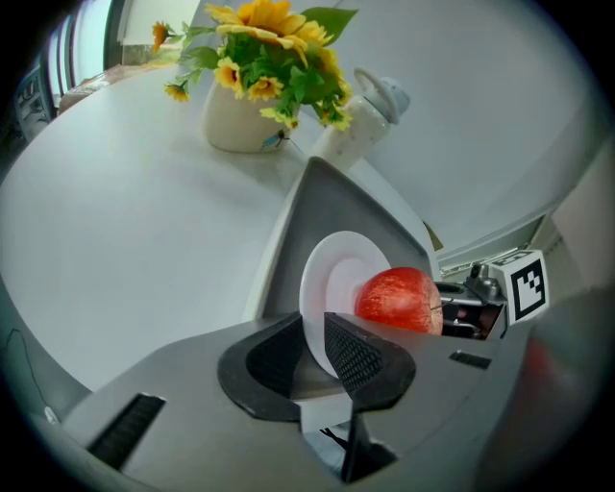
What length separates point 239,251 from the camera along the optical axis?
11.5 centimetres

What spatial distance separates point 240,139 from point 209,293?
6.44 inches

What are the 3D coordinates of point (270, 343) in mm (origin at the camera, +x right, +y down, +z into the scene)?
(-21, 54, 69)

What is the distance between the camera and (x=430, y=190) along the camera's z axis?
0.59 metres

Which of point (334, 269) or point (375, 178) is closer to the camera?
point (334, 269)

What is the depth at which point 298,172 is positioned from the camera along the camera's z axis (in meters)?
0.20

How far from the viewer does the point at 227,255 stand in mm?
108

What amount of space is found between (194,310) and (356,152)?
0.29 meters

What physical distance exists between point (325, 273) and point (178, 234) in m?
0.13

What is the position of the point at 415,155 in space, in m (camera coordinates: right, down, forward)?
(0.433, -0.370, 0.458)

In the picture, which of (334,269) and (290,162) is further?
(290,162)

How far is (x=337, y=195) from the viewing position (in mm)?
201

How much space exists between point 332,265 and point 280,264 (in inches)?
2.15

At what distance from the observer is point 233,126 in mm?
119

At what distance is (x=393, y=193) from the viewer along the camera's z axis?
0.45 m

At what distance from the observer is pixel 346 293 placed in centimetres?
14.4

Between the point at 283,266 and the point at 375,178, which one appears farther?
the point at 375,178

